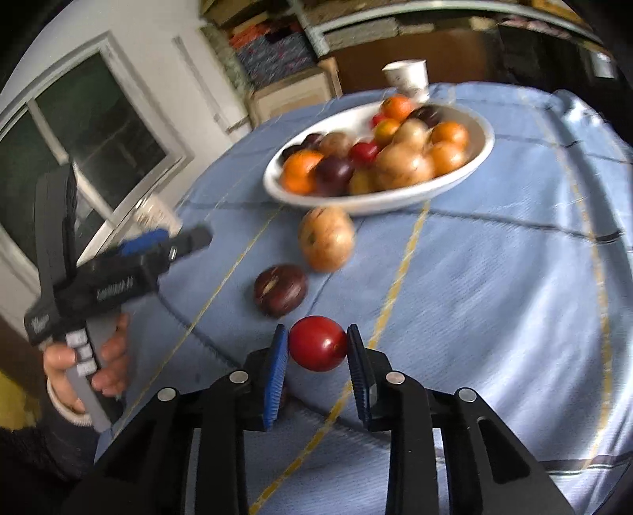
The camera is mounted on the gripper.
the surface at (247, 375) depth estimate = 78 mm
the surface at (192, 274) camera range = 267 mm
the surface at (276, 358) depth from viewpoint = 91 mm
the surface at (336, 87) distance from lens = 1019 mm
the surface at (391, 277) distance to camera = 160 mm
depth at the surface at (488, 272) = 131 mm
the surface at (207, 219) depth from viewpoint = 346 mm
